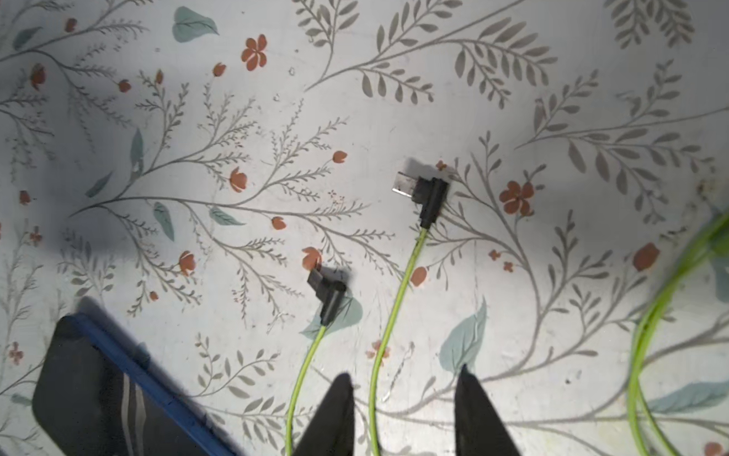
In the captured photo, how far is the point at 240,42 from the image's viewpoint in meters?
0.19

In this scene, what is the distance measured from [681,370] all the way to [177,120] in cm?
24.8

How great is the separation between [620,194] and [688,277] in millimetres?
34

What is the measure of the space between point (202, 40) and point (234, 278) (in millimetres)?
117

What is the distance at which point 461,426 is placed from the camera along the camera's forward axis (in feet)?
0.31

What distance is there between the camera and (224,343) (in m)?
0.21

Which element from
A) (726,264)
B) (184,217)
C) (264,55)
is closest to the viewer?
(726,264)

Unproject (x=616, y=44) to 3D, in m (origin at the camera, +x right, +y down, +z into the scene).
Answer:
(0.092, -0.062, 0.119)

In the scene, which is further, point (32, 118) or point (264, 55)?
point (32, 118)

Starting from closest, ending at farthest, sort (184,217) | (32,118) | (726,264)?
(726,264), (184,217), (32,118)

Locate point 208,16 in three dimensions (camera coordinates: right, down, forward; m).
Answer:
(-0.081, -0.104, 0.196)

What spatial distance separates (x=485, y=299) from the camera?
147mm

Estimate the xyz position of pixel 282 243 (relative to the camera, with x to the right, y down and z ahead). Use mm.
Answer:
(-38, 6, 187)

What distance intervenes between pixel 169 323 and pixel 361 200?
130 mm

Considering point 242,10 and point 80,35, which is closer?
point 242,10

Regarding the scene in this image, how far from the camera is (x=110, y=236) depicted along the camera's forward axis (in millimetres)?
237

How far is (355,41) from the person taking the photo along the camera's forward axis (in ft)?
0.53

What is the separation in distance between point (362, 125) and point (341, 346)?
0.307 ft

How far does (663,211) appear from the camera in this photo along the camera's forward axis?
118 millimetres

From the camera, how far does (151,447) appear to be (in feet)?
0.72

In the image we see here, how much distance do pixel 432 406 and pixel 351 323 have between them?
47 millimetres

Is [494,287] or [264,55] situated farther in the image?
[264,55]

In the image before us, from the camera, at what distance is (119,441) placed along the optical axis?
22.9 centimetres
